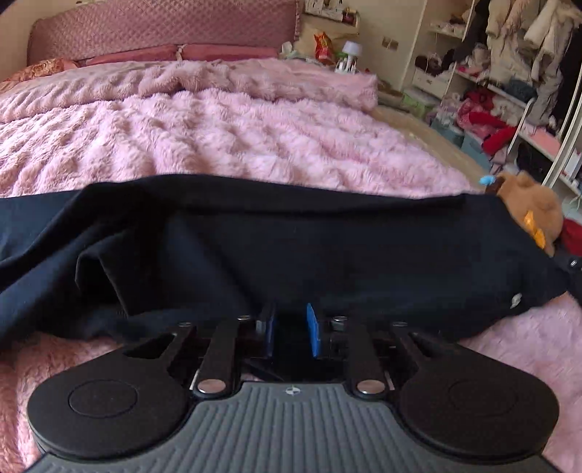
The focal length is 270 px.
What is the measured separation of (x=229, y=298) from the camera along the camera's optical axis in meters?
0.168

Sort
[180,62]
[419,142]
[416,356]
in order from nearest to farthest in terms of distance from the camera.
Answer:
[416,356]
[180,62]
[419,142]

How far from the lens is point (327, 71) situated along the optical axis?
815mm

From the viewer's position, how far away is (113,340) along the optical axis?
14.4 centimetres

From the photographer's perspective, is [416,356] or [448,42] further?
[448,42]

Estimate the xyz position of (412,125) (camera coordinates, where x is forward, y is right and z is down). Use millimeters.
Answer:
(962, 499, -485)

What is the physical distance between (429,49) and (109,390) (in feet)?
9.585

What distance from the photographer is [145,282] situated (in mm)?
170

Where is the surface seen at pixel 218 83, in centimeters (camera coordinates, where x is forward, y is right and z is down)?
(56.7, -17.9, -39.2)

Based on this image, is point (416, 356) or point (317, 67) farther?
point (317, 67)

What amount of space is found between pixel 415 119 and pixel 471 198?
0.975m

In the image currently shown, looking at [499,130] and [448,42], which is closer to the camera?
[499,130]

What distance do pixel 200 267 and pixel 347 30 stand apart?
6.932 feet

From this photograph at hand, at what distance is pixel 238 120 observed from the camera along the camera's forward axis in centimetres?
43.5

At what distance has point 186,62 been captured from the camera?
0.559 m

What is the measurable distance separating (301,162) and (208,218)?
0.579 ft

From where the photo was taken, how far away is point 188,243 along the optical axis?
196 mm

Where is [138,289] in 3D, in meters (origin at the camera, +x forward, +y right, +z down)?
(0.160, -0.102, 0.031)

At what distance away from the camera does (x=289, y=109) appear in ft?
1.709

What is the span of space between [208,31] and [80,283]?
1833 mm

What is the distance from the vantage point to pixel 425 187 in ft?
1.120

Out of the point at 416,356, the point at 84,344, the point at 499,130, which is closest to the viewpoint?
the point at 416,356

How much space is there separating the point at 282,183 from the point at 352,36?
6.549 feet
